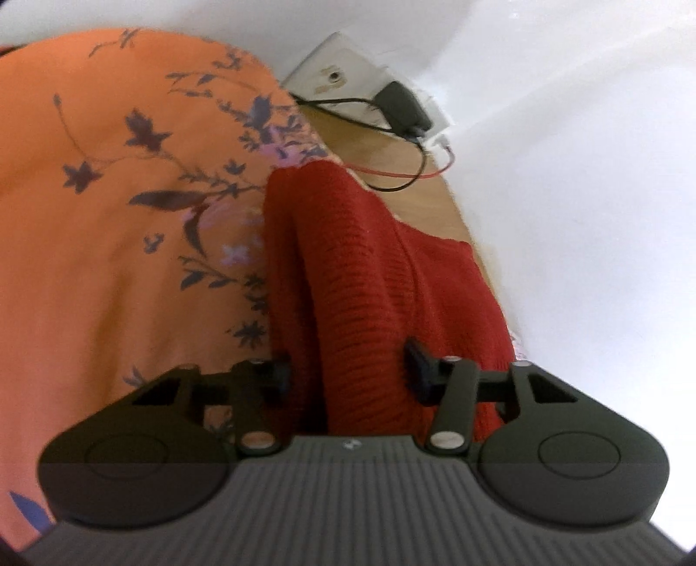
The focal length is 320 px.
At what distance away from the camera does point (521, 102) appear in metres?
0.502

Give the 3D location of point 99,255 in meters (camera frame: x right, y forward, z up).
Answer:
(-0.122, 0.120, 0.006)

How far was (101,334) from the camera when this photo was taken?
110 mm

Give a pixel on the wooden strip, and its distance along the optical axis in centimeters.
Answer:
(392, 157), 46.1 centimeters

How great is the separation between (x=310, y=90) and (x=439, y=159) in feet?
1.277

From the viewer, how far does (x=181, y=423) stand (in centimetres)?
6.1

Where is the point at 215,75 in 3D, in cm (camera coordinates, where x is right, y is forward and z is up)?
(-9.7, 18.4, 13.6)

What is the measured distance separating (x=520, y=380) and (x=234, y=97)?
0.774ft

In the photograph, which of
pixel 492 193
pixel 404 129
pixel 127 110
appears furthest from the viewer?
pixel 492 193

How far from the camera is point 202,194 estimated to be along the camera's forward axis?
18.1 centimetres

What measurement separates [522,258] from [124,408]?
63.4 centimetres

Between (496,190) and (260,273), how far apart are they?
1.719ft

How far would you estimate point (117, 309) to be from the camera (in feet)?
0.396

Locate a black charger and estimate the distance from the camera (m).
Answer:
(403, 107), 0.342 m

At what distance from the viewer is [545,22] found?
28.4cm

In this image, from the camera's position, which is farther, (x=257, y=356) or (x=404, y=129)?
(x=404, y=129)

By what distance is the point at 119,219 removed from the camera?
0.134m

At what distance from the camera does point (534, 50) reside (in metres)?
0.351

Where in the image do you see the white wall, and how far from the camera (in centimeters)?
[587, 196], 46.6 centimeters

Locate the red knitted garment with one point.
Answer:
[348, 283]

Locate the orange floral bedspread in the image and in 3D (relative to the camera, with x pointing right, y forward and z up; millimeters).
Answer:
(109, 218), at (-124, 129, 26)

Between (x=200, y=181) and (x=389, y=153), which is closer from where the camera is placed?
(x=200, y=181)
